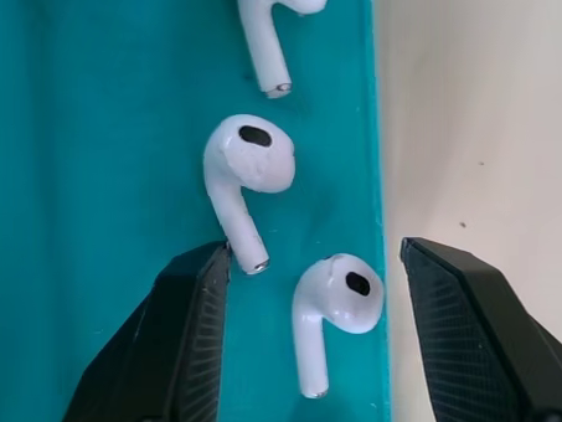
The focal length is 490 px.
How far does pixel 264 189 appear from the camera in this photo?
11.4 cm

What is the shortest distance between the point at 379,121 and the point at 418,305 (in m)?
0.051

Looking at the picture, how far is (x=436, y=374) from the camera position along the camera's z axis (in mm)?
86

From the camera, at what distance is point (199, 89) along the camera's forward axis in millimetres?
127

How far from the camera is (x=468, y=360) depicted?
70 mm

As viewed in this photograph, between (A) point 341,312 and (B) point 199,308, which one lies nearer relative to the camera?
(B) point 199,308

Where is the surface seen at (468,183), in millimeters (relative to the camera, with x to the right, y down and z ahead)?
(52, -8, 135)

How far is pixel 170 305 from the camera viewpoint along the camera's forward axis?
0.072m

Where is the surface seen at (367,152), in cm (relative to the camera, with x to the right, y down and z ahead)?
(2.5, -1.7, 13.8)

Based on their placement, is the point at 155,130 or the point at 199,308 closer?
the point at 199,308

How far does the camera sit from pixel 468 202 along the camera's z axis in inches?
5.30

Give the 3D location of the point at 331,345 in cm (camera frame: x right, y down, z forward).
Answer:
(1.4, 3.6, 12.9)

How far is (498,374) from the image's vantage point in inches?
2.47

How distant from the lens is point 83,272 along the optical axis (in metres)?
0.122

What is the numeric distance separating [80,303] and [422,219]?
9.1 cm

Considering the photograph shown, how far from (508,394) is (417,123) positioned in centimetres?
8.6

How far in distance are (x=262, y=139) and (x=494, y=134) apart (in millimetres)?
69

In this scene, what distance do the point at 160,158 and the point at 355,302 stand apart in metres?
0.060

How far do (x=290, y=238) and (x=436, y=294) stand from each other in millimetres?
52

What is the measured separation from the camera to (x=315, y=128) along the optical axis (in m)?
0.134

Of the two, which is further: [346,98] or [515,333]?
[346,98]
